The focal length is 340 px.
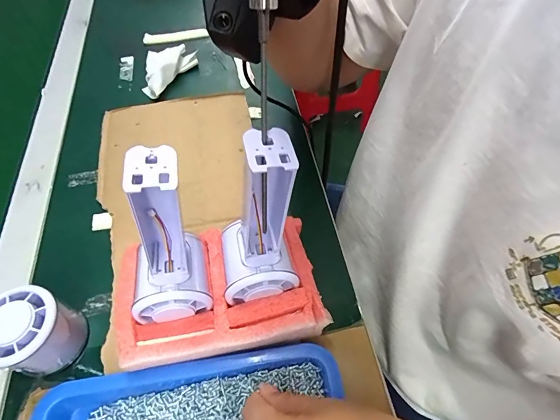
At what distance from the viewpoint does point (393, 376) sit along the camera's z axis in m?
0.372

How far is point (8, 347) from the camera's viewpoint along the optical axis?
243mm

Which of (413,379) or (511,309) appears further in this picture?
(413,379)

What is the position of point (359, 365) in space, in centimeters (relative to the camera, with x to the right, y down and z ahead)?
(6.6, 12.9, 28.4)

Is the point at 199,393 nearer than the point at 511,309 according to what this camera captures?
No

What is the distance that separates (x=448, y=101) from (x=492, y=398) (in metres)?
0.281

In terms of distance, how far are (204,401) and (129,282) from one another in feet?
0.350

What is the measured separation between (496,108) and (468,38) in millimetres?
53

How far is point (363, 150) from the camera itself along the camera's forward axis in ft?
1.225

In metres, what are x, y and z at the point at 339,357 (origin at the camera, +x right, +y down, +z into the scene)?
(0.049, 0.123, 0.288)

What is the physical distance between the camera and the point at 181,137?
420 mm

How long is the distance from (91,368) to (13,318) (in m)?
0.078

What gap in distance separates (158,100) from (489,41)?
14.70 inches

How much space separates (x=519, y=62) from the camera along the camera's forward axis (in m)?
0.194

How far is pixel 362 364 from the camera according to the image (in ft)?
0.931

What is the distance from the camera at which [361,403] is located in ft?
0.885

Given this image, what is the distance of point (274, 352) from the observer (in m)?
0.267

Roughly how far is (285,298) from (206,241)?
85 mm

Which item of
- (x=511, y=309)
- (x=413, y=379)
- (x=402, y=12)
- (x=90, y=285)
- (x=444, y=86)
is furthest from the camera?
(x=413, y=379)

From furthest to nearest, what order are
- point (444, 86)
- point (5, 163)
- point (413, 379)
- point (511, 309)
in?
point (5, 163), point (413, 379), point (444, 86), point (511, 309)

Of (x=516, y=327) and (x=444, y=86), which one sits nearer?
(x=516, y=327)

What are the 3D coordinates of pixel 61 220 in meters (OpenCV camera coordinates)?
(-0.233, 0.012, 0.365)

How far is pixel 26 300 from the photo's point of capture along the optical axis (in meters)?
0.256
